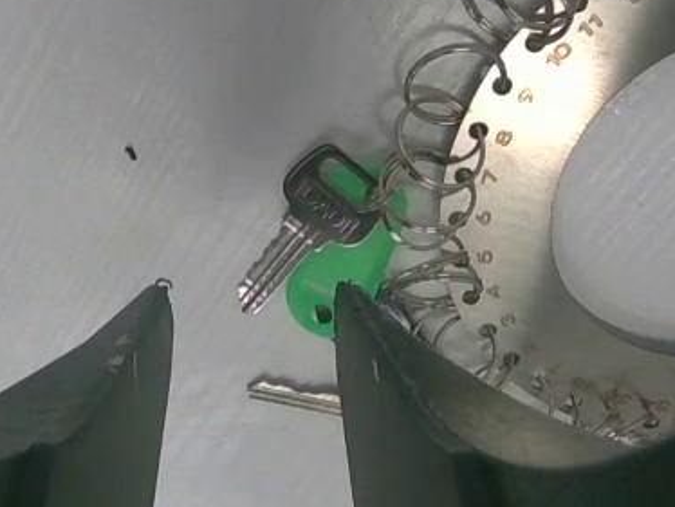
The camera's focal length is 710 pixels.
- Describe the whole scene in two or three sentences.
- A metal plate with numbered holes along its curved edge lies on a pale grey surface, with wire rings looped through the holes. A key with a dark head and a green tag hang from the rings, and part of another key shows lower down. Two dark gripper fingers reach in from the bottom of the view.
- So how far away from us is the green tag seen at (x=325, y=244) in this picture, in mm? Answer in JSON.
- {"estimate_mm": 179}
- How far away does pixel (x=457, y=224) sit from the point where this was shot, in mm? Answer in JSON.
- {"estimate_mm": 178}
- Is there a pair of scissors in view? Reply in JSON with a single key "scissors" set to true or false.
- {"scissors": false}
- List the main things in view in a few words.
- Keys, green tag, metal rings, numbered plate, gripper fingers
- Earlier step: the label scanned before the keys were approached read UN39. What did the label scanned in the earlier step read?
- The scanned label read UN39.
